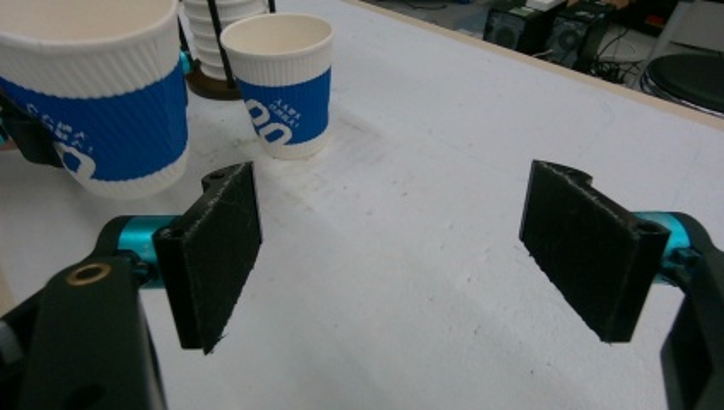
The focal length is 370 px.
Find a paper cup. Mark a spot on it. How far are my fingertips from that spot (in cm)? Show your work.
Where the fingertips would meet: pixel (391, 226), depth ≈ 11.2 cm
Paper cup: pixel (270, 81), depth ≈ 24.5 cm
Forward = object depth − fingertip depth = 24.5 − 11.2 = 13.3 cm
Right of the fingertips ≈ -6.9 cm
Down from the fingertips ≈ -8.8 cm
Straight-line distance = √(forward² + right² + down²) = √(13.3² + (-6.9)² + (-8.8)²) = 17.4 cm
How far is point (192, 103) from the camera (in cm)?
36.6
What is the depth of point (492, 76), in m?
0.415
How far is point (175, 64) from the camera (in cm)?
16.3
